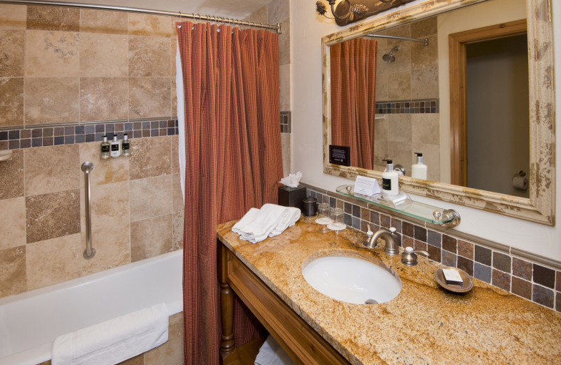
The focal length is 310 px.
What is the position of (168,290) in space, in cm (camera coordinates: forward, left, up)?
(237, 86, -82)

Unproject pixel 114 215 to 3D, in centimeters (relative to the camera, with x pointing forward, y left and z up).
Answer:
(216, 115, -23)

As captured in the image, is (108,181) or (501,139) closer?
(501,139)

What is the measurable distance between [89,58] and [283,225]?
1642 mm

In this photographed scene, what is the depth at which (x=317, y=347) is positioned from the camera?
0.95m

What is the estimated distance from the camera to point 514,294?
3.28 ft

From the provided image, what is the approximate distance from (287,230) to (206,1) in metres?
1.59

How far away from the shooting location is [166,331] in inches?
65.7

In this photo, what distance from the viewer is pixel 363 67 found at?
1.49 m

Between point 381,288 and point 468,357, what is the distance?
0.47 m

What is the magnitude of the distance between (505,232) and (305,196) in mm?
1008

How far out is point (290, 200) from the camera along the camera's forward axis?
177cm

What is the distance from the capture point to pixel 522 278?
3.19 feet

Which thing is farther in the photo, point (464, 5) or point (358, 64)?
point (358, 64)

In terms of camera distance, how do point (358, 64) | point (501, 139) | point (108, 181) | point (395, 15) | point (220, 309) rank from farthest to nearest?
point (108, 181), point (220, 309), point (358, 64), point (395, 15), point (501, 139)

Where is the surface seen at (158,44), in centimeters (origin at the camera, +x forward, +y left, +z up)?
(220, 86, 97)

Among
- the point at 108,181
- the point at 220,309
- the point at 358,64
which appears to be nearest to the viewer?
the point at 358,64

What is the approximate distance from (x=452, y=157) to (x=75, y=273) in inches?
91.3

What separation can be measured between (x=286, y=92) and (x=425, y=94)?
949 millimetres

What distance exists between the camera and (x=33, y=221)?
1913 mm

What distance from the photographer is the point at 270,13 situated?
6.76 feet

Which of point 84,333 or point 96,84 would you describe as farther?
point 96,84

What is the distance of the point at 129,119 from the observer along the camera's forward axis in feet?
7.00
